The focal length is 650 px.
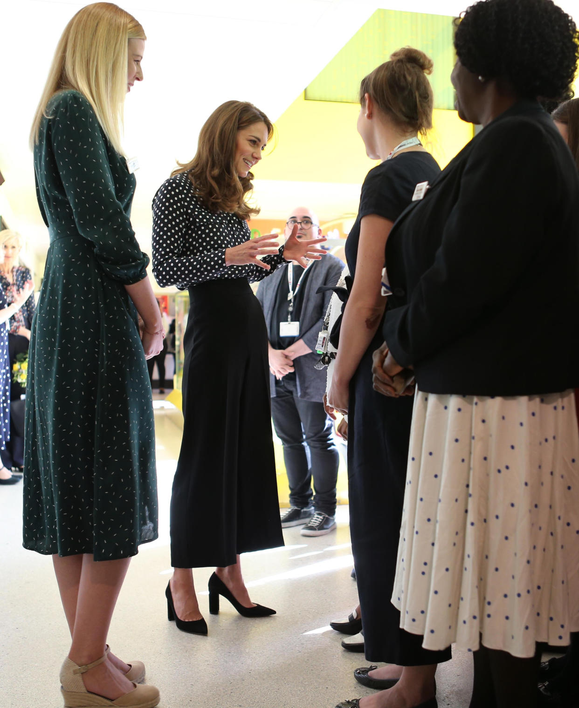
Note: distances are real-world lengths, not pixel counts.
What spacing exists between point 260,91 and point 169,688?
4.74 meters

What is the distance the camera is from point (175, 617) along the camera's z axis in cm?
238

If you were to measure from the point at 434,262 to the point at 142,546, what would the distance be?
2670 millimetres

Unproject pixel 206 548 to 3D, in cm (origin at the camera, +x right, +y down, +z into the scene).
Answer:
(-29, 67, 226)

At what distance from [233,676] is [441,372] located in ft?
4.22

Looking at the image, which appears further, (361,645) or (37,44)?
(37,44)

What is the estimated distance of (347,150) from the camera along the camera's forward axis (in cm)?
876

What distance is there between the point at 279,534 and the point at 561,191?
5.44 feet

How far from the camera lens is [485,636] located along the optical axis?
1.12 metres

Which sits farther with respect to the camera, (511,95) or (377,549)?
(377,549)

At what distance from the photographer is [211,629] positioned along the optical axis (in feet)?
7.56

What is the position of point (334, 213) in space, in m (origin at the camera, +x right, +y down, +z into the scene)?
(0.76, -2.39, 11.05)

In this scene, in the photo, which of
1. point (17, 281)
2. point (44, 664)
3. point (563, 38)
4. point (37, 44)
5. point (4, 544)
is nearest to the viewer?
point (563, 38)

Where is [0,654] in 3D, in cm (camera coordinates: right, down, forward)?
(-94, 98, 213)

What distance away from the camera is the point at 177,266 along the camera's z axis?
221 cm

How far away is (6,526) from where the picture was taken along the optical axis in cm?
380

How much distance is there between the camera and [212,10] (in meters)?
3.77

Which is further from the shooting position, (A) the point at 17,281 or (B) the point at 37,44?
(A) the point at 17,281

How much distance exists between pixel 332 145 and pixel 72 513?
7736 mm

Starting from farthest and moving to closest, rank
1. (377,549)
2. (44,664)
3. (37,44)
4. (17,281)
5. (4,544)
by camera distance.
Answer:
(17,281), (37,44), (4,544), (44,664), (377,549)

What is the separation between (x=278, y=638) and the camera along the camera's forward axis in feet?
7.31

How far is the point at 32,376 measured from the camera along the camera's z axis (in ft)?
5.84

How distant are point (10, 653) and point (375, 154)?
76.5 inches
